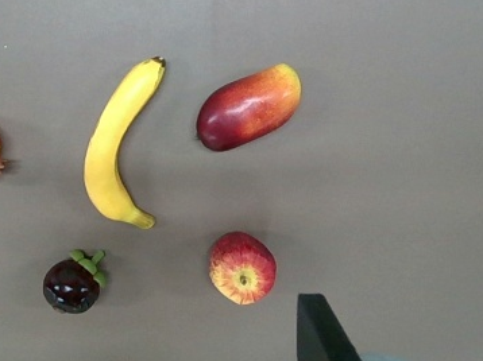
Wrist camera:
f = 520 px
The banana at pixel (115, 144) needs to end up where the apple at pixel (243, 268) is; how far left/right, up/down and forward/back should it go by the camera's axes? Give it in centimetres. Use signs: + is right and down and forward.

13.4, 12.8, -1.1

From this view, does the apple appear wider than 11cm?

No

